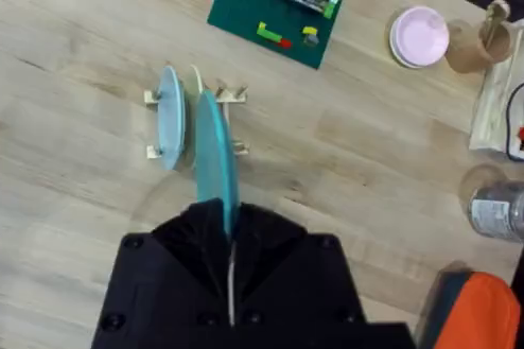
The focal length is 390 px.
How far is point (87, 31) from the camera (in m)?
0.476
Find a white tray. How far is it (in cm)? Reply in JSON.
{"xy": [505, 90], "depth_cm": 54.9}
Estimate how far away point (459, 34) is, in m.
0.549
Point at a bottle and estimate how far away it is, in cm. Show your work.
Position in the image: (518, 212)
Edge pixels: (513, 180), (513, 242)
Span in the image = 242 - 180 = 62 px
Physical span ≈ 8.4 cm
Depth = focal length · physical span / span in the image = 390 · 8.4 / 62 = 52.8 cm
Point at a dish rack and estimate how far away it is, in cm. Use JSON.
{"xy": [225, 98], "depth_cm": 49.2}
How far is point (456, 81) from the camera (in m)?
0.565
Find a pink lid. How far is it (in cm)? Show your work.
Position in the image: (419, 34)
Edge pixels: (388, 37), (449, 37)
Span in the image = 449 - 388 = 61 px
Physical span ≈ 8.6 cm
Depth = focal length · physical span / span in the image = 390 · 8.6 / 61 = 55.0 cm
